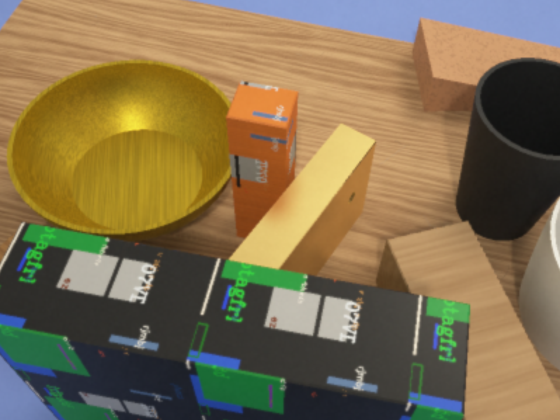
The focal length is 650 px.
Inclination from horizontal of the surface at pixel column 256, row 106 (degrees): 0
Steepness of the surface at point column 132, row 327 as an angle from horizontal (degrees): 0
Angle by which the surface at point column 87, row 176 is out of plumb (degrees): 90
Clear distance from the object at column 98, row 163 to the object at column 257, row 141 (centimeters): 0.5
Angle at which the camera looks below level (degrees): 55
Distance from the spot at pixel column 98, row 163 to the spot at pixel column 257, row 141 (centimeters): 15.8
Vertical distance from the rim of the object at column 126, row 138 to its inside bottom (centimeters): 3.9
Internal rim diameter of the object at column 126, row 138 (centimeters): 13.8
